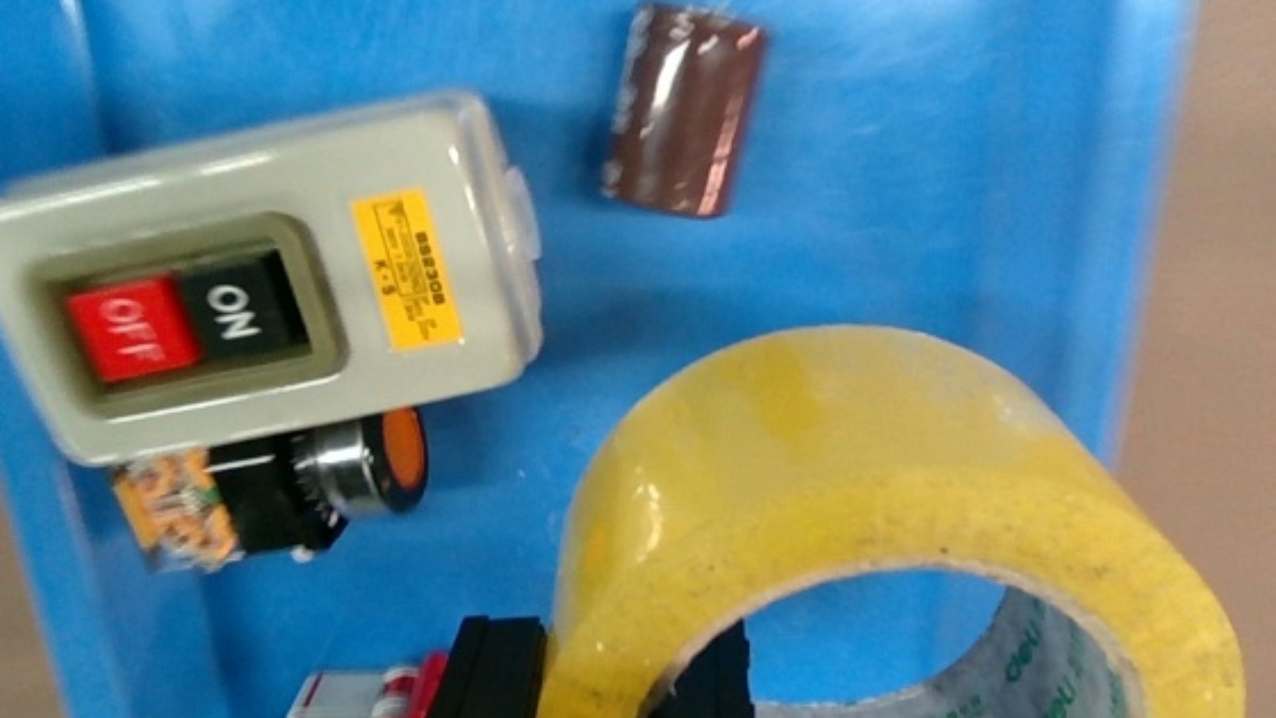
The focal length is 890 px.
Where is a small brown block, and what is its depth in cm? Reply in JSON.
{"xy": [686, 110], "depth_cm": 18.7}
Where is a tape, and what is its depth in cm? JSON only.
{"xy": [876, 552], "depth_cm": 11.1}
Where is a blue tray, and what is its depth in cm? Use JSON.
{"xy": [1015, 96], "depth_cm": 20.9}
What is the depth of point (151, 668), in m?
0.23
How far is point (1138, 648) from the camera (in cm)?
11.7
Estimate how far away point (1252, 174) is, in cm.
22.2
